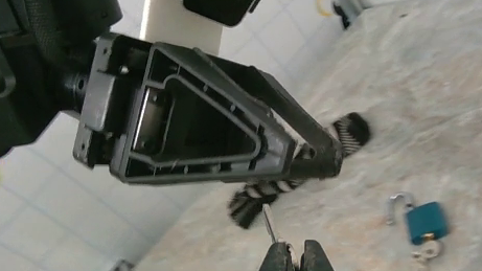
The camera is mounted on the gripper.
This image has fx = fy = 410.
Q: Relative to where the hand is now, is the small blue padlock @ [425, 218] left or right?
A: Right
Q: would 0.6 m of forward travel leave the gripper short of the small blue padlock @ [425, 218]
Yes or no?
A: No
